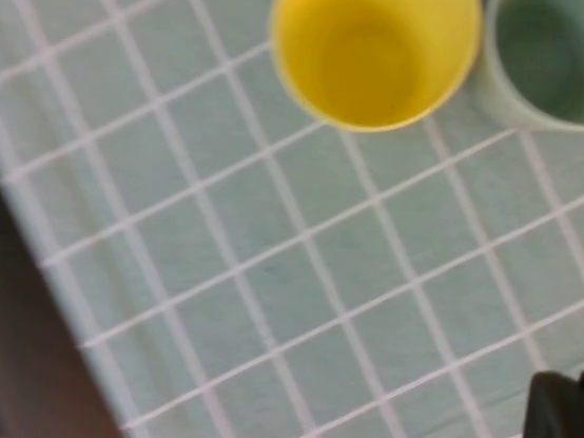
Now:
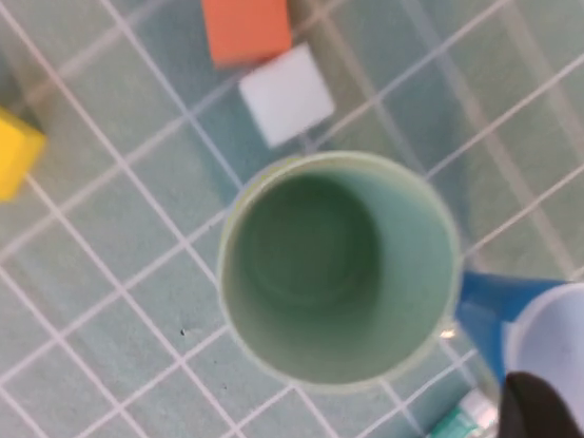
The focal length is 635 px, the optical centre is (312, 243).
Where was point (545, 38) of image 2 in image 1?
out of view
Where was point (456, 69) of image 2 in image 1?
out of view
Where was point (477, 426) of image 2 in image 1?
out of view
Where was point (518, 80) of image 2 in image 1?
out of view
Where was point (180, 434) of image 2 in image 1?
[477, 212]
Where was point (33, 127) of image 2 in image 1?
out of view
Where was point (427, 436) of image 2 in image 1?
out of view
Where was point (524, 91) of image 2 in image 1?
out of view
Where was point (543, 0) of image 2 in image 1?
out of view
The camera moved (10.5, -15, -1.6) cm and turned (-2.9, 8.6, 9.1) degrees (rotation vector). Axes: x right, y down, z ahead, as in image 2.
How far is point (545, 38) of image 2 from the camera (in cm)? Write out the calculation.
Match in image 1: out of view, so can't triangulate
Depth by eye ≈ 35.1 cm
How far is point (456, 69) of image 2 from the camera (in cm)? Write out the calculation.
Match in image 1: out of view, so can't triangulate
Depth by eye ≈ 34.8 cm
